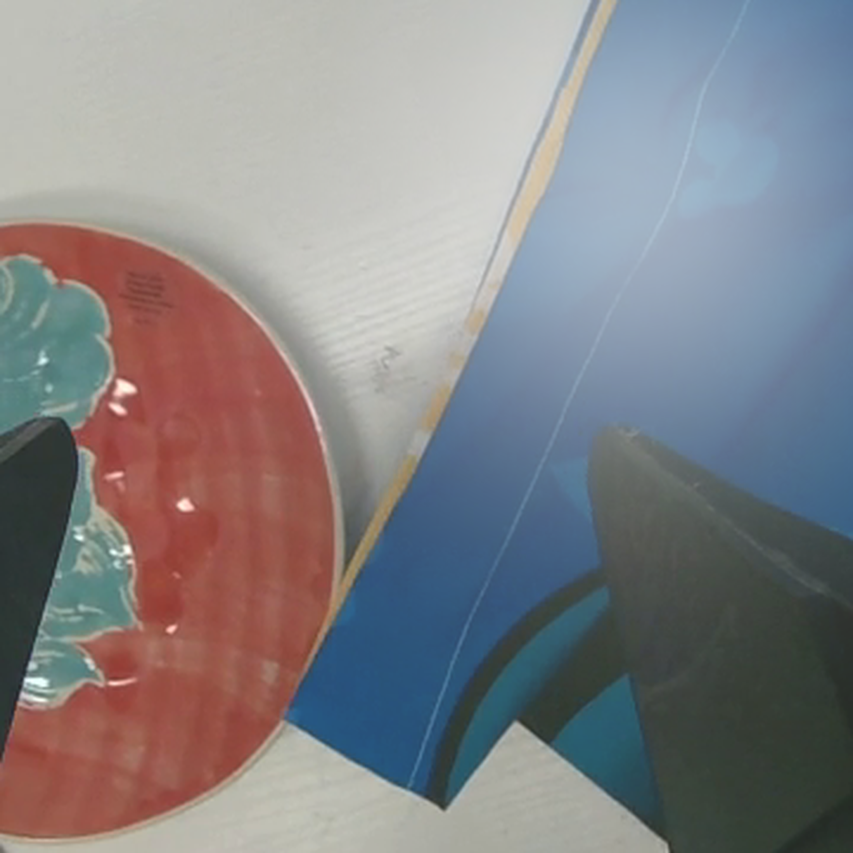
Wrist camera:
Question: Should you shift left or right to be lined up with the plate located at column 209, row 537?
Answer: The plate located at column 209, row 537? left.

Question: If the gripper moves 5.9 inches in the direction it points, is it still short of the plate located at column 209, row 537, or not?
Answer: no

